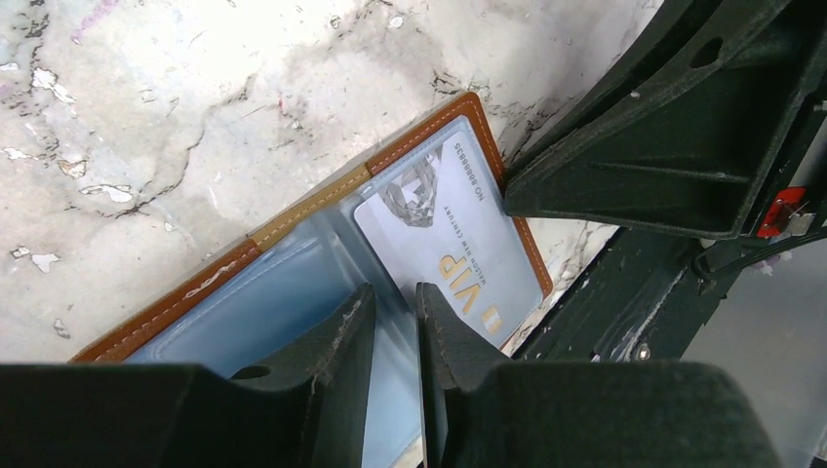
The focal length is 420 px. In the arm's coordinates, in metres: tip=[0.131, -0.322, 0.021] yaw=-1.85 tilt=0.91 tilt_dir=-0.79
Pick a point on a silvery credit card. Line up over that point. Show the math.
Silvery credit card: pixel (438, 228)
Going straight down, the gripper lands at: (389, 289)
Gap right in the image ≈ 0.021 m
Gap up in the image ≈ 0.021 m
Image right, in the arm's axes = (cos(yaw), sin(yaw)) = (cos(-1.85), sin(-1.85)) = (-0.276, -0.961)
Image up, in the arm's axes = (-sin(yaw), cos(yaw)) = (0.961, -0.276)
Move = gap right · image right + gap up · image up = 0.021 · (-0.276, -0.961) + 0.021 · (0.961, -0.276) = (0.014, -0.026) m
New position = tip + move = (0.131, -0.322) + (0.014, -0.026) = (0.145, -0.348) m
Distance to move = √(0.014² + (-0.026)²) = 0.030 m
Lined up already (within 0.02 m)? 0.030 ≥ 0.02, so no
